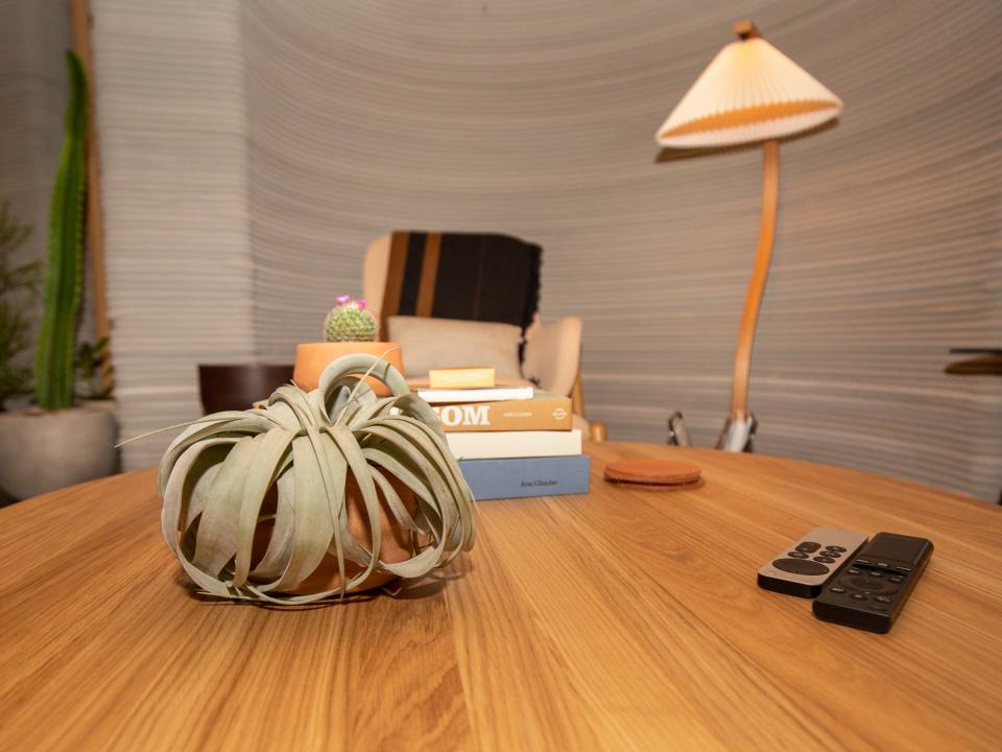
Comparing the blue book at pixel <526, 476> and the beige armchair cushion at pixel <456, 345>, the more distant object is the beige armchair cushion.
